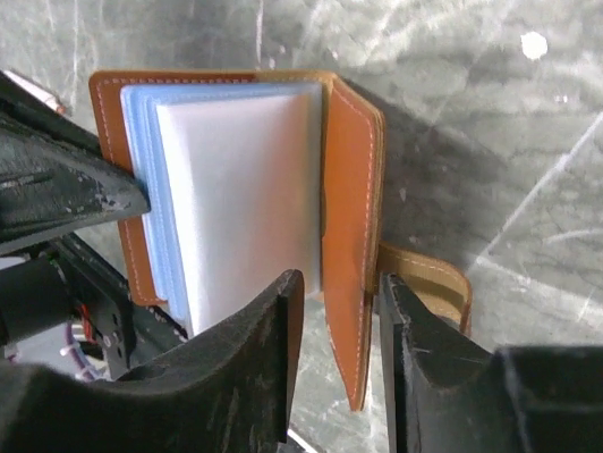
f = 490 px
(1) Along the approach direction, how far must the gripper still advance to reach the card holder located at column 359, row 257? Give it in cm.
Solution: 1.0 cm.
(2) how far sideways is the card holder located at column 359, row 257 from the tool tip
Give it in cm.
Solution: Right by 0.6 cm.
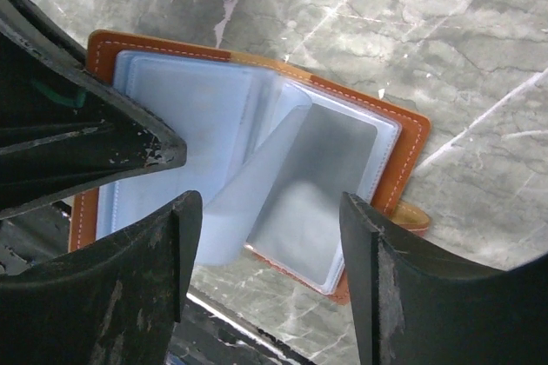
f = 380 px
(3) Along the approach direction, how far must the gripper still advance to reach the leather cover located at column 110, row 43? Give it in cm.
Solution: 3.7 cm.
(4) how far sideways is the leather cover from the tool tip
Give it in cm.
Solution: Left by 5.8 cm.
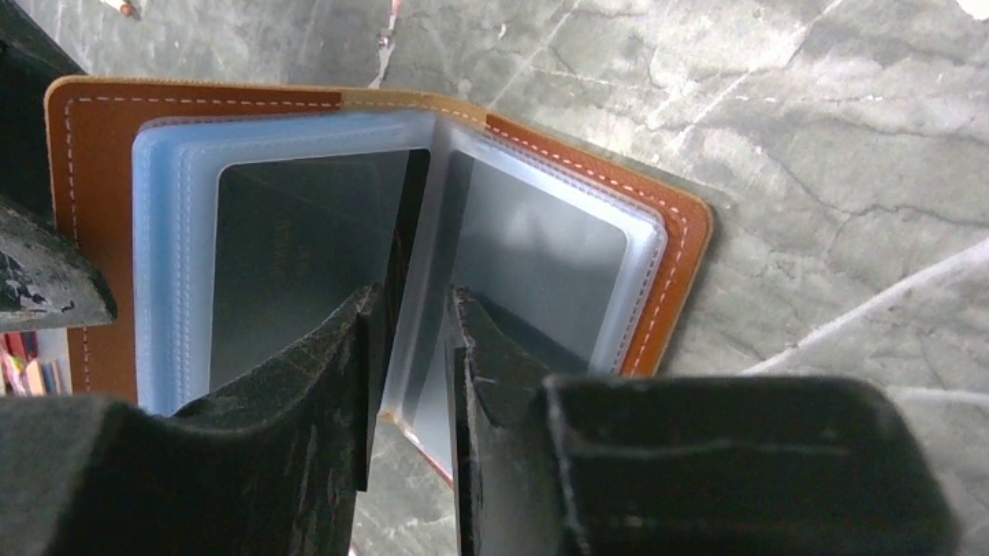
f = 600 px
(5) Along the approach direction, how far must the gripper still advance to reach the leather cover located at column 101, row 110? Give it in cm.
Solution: 0.7 cm.
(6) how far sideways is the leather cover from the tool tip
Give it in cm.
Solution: Left by 5.8 cm.
